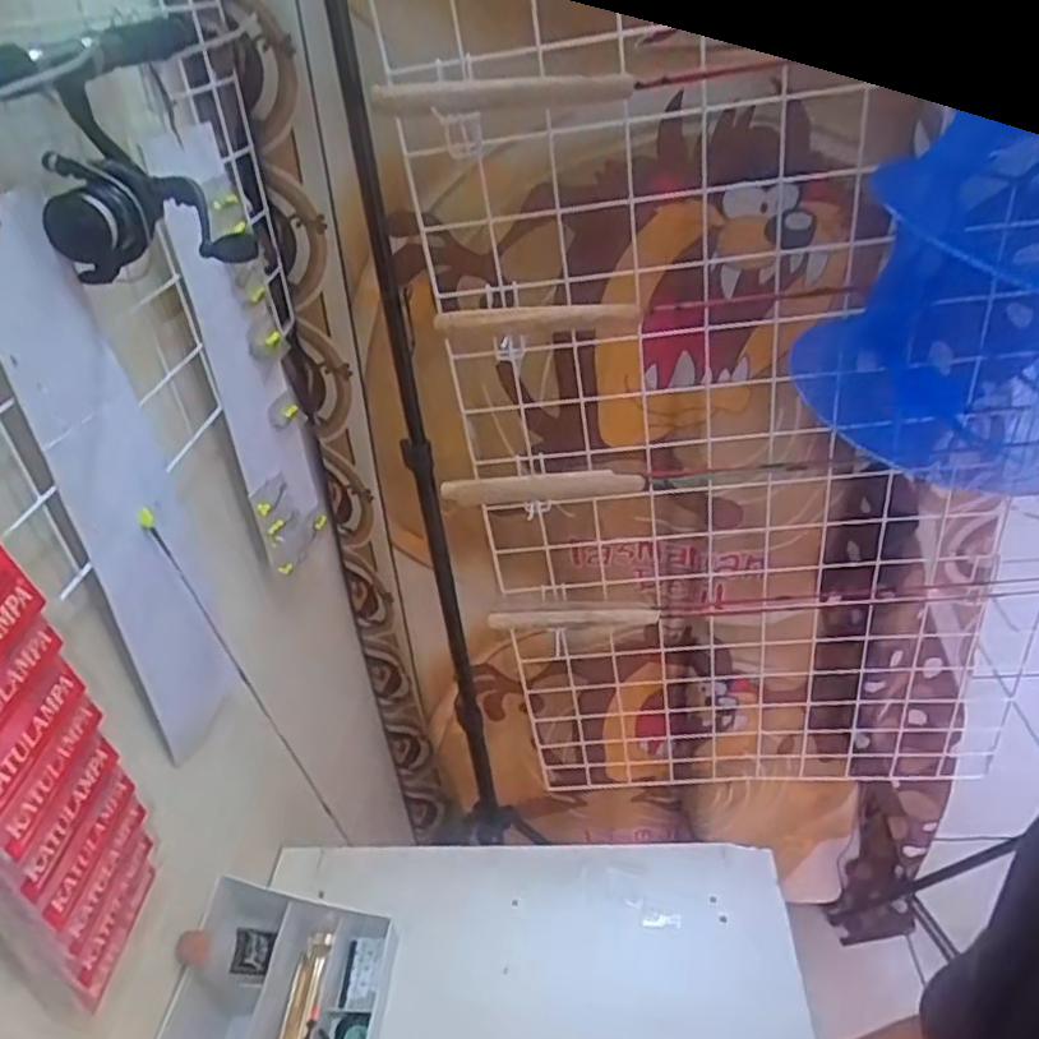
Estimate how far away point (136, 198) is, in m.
0.46
